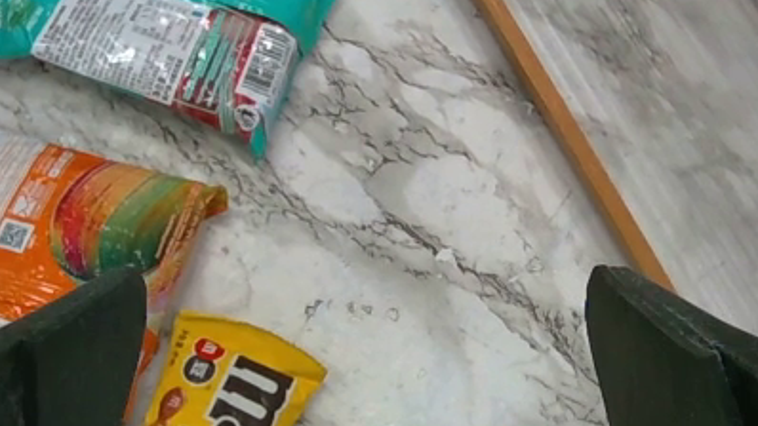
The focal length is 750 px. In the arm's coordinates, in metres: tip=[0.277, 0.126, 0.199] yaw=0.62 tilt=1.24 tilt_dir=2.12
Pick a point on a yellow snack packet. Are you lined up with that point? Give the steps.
Yellow snack packet: pixel (237, 385)
Where the gripper would land if it went straight down: (300, 375)
Gap right in the image ≈ -0.024 m
Gap up in the image ≈ -0.005 m
Image right, in the arm's axes = (cos(yaw), sin(yaw)) = (cos(0.62), sin(0.62)) = (0.814, 0.581)
Image up, in the arm's axes = (-sin(yaw), cos(yaw)) = (-0.581, 0.814)
Move = gap right × image right + gap up × image up = -0.024 × (0.814, 0.581) + (-0.005) × (-0.581, 0.814) = (-0.017, -0.018) m
Target = tip + move = (0.277, 0.126) + (-0.017, -0.018) = (0.260, 0.108) m
Length of the move = √((-0.017)² + (-0.018)²) = 0.025 m
Lined up (within 0.02 m)? 0.025 ≥ 0.02, so no
